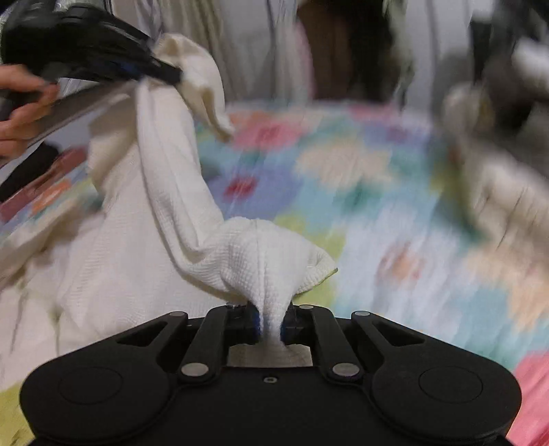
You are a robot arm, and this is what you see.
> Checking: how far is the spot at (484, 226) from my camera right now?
Estimated at 19.0 cm.
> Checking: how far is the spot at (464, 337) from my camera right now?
Estimated at 13.7 cm.
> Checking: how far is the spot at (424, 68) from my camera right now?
Estimated at 80.8 cm.
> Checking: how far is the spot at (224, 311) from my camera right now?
Estimated at 9.2 cm.
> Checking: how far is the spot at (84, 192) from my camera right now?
Estimated at 46.6 cm.
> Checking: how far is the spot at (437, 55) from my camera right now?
Estimated at 73.2 cm.
